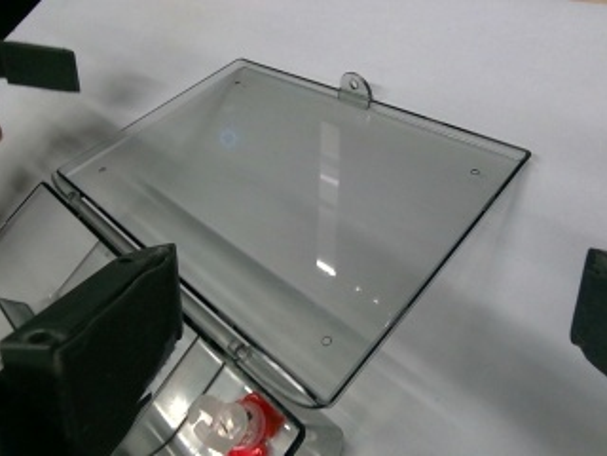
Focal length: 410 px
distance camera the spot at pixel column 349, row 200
approx. 18.5 centimeters
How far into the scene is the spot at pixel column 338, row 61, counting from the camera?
approx. 22.9 centimeters
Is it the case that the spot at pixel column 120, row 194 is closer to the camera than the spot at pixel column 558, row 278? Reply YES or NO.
NO
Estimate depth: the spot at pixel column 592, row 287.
approx. 7.5 centimeters
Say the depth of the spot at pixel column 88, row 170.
approx. 28.2 centimeters
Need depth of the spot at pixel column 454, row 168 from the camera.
approx. 17.1 centimeters
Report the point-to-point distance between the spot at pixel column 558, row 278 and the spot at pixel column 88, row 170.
approx. 27.8 centimeters
